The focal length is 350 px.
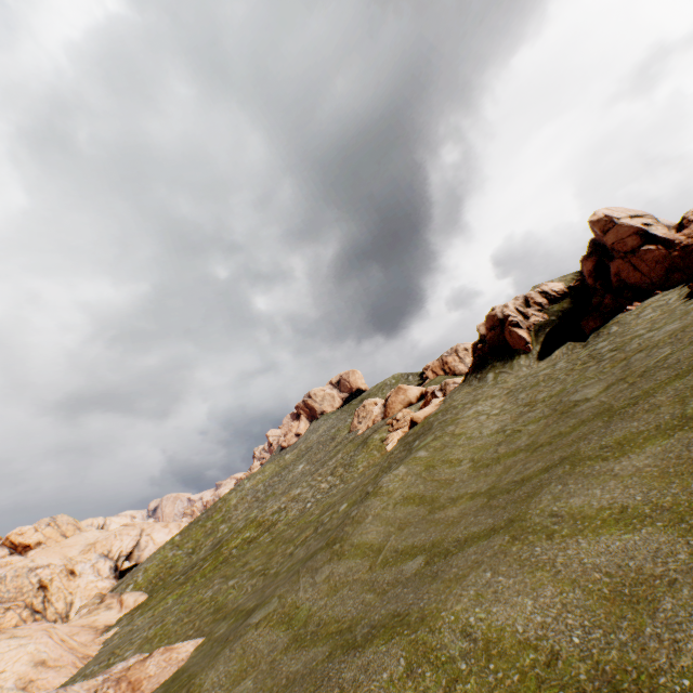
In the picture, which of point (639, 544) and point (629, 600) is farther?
point (639, 544)

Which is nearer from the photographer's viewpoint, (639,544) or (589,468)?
(639,544)

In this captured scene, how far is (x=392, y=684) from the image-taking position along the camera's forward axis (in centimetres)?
476

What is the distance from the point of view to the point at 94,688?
13953 millimetres

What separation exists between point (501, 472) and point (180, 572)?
60374mm

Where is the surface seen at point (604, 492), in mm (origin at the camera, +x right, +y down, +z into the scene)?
(5043, 2844, 6766)

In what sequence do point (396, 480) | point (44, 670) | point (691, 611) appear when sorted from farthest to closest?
1. point (44, 670)
2. point (396, 480)
3. point (691, 611)

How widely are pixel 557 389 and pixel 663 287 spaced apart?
12.2m

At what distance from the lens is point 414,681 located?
4.66 m

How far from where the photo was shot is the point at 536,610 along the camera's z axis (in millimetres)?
4855

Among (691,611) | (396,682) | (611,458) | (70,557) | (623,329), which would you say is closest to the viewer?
(691,611)

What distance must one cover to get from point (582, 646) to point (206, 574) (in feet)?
147

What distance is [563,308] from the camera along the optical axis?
30.3 metres

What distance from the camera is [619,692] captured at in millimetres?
3369

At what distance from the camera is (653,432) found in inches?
308

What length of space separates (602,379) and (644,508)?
37.7 feet

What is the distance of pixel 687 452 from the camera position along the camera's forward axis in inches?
256

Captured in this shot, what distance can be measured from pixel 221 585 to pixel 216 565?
1668 centimetres

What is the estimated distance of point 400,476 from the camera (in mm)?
17766

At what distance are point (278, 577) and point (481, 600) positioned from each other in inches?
659

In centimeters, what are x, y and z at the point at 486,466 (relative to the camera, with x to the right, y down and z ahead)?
(586, 500, 1449)

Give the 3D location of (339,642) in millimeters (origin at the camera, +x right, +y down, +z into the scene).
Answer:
(-149, 6280, 7348)

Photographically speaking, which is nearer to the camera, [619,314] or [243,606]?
[243,606]
